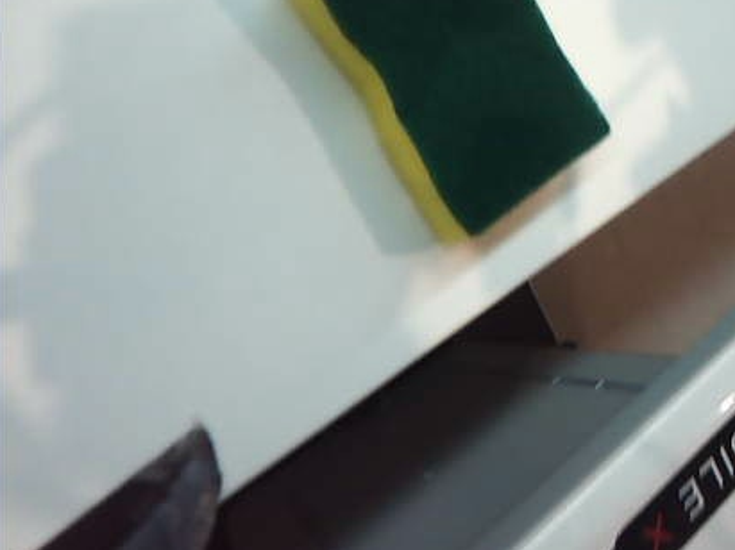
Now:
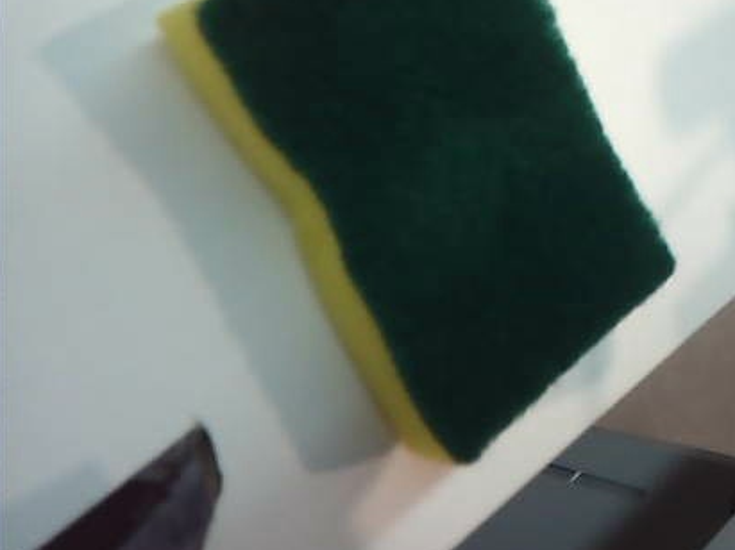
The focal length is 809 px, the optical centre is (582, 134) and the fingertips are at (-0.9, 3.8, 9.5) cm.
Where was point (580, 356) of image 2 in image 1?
[547, 181]
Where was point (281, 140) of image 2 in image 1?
[356, 41]
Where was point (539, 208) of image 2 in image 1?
[514, 87]
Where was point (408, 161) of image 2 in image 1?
[431, 57]
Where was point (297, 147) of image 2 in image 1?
[365, 46]
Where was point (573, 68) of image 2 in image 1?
[532, 0]
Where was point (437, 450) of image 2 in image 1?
[459, 233]
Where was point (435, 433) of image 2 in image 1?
[457, 217]
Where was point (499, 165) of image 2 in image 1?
[488, 61]
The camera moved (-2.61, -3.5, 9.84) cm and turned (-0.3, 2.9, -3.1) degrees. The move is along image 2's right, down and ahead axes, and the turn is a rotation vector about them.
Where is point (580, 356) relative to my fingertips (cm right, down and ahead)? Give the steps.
Same point in image 1: (547, 181)
Lens distortion: small
Corrected for the turn = (547, 181) rotated by (0.3, -2.9, 3.1) degrees = (503, 174)
Shift in y = 174 − 356 = -182 px
Pixels from centre = 174 − 134 = 40 px
Depth = (focal length × move down − pixels from centre × move ahead) / shift = (809 × (-3.5) − 40 × 9.84) / (-182) = (-2831.5 − 393.6) / (-182) = -3225.1 / (-182) = 17.7 cm
Right of the camera = (x − centre x) × depth / focal length = (580 − 582) × 17.7 / 809 = 0.0 cm
Down from the camera = (y − centre y) × depth / focal length = (356 − 134) × 17.7 / 809 = 4.9 cm
From the fingertips = (right, down, depth) − fingertips = (0.0, 4.9, 17.7) − (-0.9, 3.8, 9.5) = (0.9, 1.1, 8.2) cm
If I closed now, would that point be between the fingertips? no
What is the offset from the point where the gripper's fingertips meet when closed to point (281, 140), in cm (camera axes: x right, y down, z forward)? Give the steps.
Same point in image 1: (356, 41)
Lens distortion: small
Corrected for the turn = (356, 41) rotated by (0.3, -2.9, 3.1) degrees = (317, 22)
Shift in y = 22 − 140 = -118 px
Pixels from centre = 22 − 134 = -112 px
Depth = (focal length × move down − pixels from centre × move ahead) / shift = (809 × (-3.5) − (-112) × 9.84) / (-118) = (-2831.5 − (-1102.08)) / (-118) = -1729.42 / (-118) = 14.7 cm
Right of the camera = (x − centre x) × depth / focal length = (281 − 582) × 14.7 / 809 = -5.5 cm
Down from the camera = (y − centre y) × depth / focal length = (140 − 134) × 14.7 / 809 = 0.1 cm
From the fingertips = (right, down, depth) − fingertips = (-5.5, 0.1, 14.7) − (-0.9, 3.8, 9.5) = (-4.6, -3.7, 5.2) cm
If I closed now, would that point be between the fingertips? no
